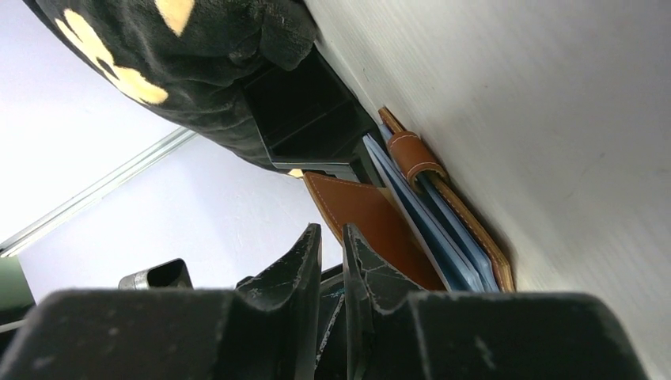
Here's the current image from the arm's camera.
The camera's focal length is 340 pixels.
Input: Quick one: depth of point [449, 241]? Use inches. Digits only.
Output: 5.5
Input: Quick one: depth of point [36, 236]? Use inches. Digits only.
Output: 33.7
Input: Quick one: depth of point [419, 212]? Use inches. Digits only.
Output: 6.0
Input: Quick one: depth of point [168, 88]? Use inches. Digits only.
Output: 12.3
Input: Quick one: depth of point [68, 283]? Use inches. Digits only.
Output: 33.4
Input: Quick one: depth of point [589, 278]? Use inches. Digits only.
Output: 3.0
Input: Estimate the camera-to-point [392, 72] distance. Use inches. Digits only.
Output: 5.2
